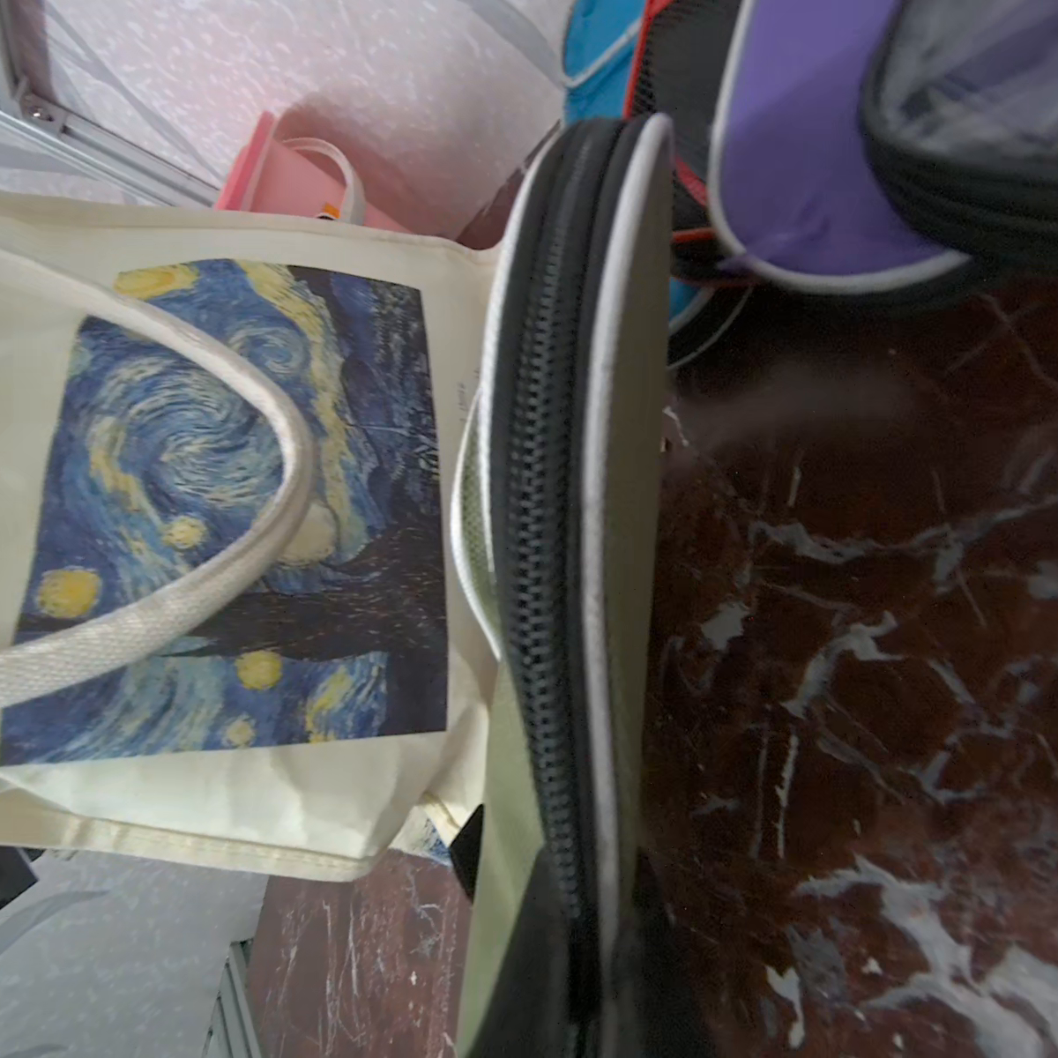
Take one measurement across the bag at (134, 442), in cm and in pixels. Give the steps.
Actual size ~ 26.2 cm
Edge pixels: (134, 207), (134, 853)
Apparent size = 853 - 207 = 646 px
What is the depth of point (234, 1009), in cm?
56.2
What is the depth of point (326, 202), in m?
0.50
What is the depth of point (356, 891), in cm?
41.3
